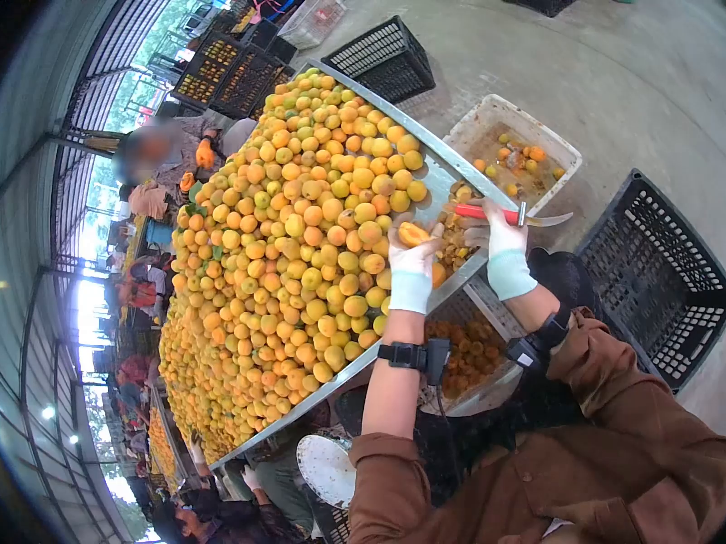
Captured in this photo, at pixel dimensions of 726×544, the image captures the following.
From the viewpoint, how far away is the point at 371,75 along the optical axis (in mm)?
939

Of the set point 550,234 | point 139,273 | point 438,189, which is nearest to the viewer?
point 438,189

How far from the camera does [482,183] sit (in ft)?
1.451

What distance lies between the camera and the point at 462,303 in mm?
854

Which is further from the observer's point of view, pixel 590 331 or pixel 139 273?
pixel 139 273

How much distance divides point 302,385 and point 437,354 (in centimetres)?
38.9

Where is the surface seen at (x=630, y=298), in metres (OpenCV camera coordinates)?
(0.761, 0.091, 0.520)

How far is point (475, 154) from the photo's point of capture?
0.865m

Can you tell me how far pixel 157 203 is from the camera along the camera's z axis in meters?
2.249

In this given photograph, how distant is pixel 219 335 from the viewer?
27.12 inches

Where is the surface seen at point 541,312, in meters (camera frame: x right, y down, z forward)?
(0.231, 0.056, 0.306)

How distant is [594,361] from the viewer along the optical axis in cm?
25.3

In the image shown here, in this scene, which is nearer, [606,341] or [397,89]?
[606,341]

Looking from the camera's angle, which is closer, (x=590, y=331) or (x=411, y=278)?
(x=590, y=331)

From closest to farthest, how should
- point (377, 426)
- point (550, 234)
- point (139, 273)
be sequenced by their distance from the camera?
point (377, 426) → point (550, 234) → point (139, 273)

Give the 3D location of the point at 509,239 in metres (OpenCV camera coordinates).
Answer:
(0.192, -0.042, 0.331)

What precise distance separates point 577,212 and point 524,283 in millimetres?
577

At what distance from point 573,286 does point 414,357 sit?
252 mm

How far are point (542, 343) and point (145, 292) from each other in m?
2.088

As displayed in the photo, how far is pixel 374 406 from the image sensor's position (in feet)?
1.192

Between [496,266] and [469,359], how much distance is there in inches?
21.94

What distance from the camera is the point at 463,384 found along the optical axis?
78.4 cm

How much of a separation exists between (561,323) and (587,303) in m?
0.073
